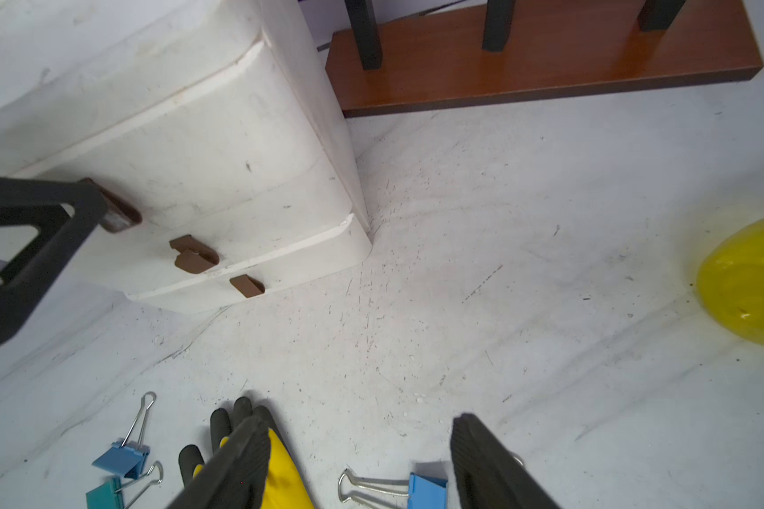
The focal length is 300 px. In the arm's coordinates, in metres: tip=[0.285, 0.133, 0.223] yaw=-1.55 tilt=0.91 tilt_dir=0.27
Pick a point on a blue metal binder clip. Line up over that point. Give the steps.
Blue metal binder clip: pixel (425, 492)
Going straight down, the gripper lands at: (424, 412)
Offset right in the image ≈ -0.001 m
Offset up in the image ≈ -0.055 m
Image right, in the arm's axes = (cos(yaw), sin(yaw)) = (cos(-1.55), sin(-1.55)) = (0.021, -1.000)
Image up, in the arm's axes = (-sin(yaw), cos(yaw)) = (1.000, 0.021)
Move = offset right × image right + offset up × image up = -0.001 × (0.021, -1.000) + (-0.055) × (1.000, 0.021) = (-0.055, 0.000) m
New position = tip + move = (0.285, 0.133) + (-0.055, 0.000) = (0.230, 0.133) m
Length of the move = √((-0.055)² + 0.000²) = 0.055 m
Lined up to begin with (within 0.02 m)? 0.055 ≥ 0.02, so no
